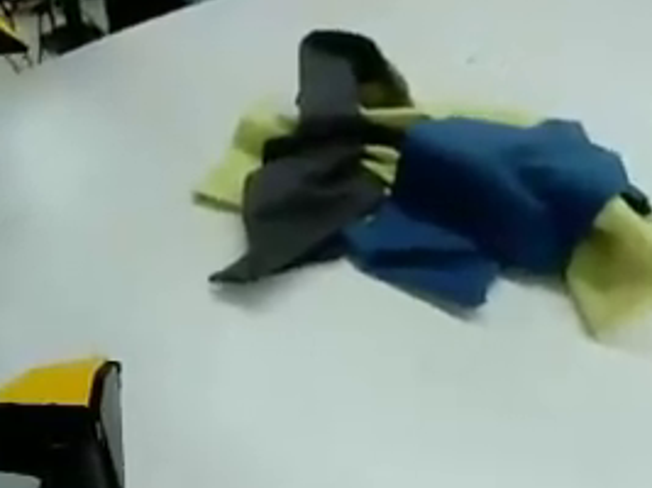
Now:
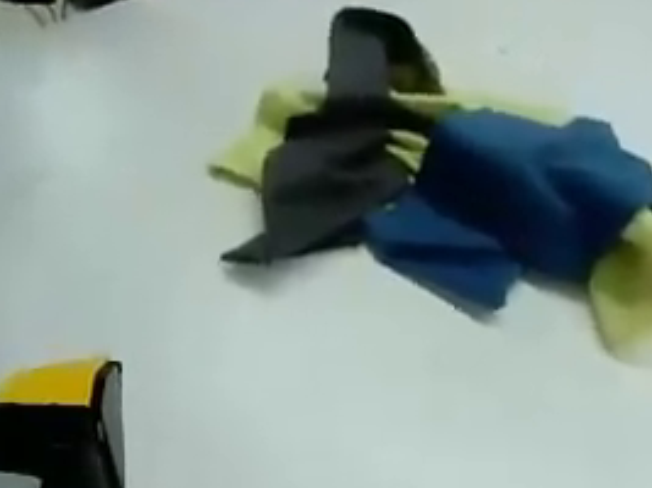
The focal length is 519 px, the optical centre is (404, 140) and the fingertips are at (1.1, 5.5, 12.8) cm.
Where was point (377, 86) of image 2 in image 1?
[347, 104]
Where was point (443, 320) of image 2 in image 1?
[425, 322]
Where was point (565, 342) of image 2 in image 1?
[546, 333]
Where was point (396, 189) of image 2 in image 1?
[373, 201]
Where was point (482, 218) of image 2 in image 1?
[457, 221]
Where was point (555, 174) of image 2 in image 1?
[526, 173]
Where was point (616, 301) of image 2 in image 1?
[593, 287]
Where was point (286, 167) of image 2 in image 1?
[266, 188]
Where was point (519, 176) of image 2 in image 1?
[491, 178]
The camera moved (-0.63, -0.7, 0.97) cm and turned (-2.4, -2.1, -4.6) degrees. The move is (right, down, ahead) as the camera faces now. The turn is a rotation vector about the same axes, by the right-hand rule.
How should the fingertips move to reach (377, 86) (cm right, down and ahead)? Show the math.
Match in image 1: (347, 104)
Lens distortion: small
With the camera's turn undone = (347, 104) rotated by (2.4, 2.1, 4.6) degrees = (370, 79)
Shift in x = 370 - 377 = -7 px, too small to triangulate
Estimated depth ≈ 37.1 cm
Right of the camera = (x - centre x) × depth / focal length = (377 - 404) × 37.1 / 519 = -1.9 cm
Down from the camera = (y - centre y) × depth / focal length = (86 - 140) × 37.1 / 519 = -3.9 cm
Offset = (right, down, depth) - fingertips = (-1.9, -3.9, 37.1) - (1.1, 5.5, 12.8) = (-3.0, -9.4, 24.3) cm
Between the fingers? no
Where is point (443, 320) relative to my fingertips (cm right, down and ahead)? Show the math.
Match in image 1: (425, 322)
Lens distortion: small
With the camera's turn undone = (425, 322) rotated by (2.4, 2.1, 4.6) degrees = (430, 300)
Shift in y = 300 - 320 = -20 px
Pixels from centre = 300 - 140 = 160 px
Depth = (focal length × move down - pixels from centre × move ahead) / shift = (519 × (-0.7) - 160 × 0.97) / (-20) = (-363.3 - 155.2) / (-20) = -518.5 / (-20) = 25.9 cm
Right of the camera ≈ 2.0 cm
Down from the camera ≈ 9.4 cm
Offset = (right, down, depth) - fingertips = (2.0, 9.4, 25.9) - (1.1, 5.5, 12.8) = (0.9, 3.9, 13.1) cm
Between the fingers? no
